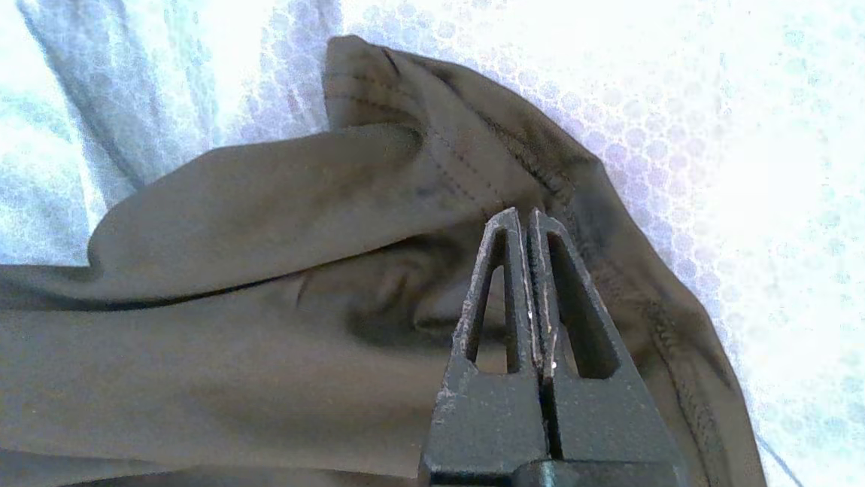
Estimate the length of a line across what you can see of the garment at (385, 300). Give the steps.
True size ≈ 13.9 cm
Edge pixels: (382, 474), (391, 50)
Size in the image = √((391 − 382)² + (474 − 50)²) = 424 px
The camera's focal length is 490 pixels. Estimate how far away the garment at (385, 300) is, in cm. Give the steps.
Distance from the camera = focal length × true size / size in the image = 490 × 13.9 / 424 = 16.1 cm
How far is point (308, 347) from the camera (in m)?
0.156
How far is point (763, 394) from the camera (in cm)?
17.6
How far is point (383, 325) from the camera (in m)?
0.162
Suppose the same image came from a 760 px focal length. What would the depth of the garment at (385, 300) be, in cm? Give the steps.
Distance from the camera = focal length × true size / size in the image = 760 × 13.9 / 424 = 24.9 cm
